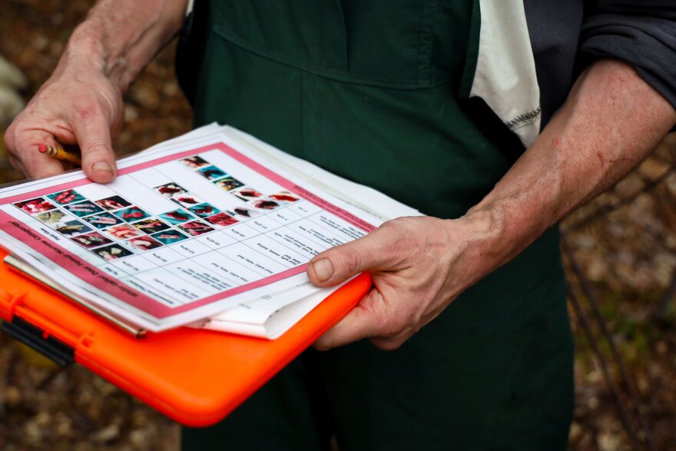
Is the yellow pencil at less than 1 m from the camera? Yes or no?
Yes.
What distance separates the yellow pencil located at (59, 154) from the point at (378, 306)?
0.283 m.
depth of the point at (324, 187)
0.852 m.
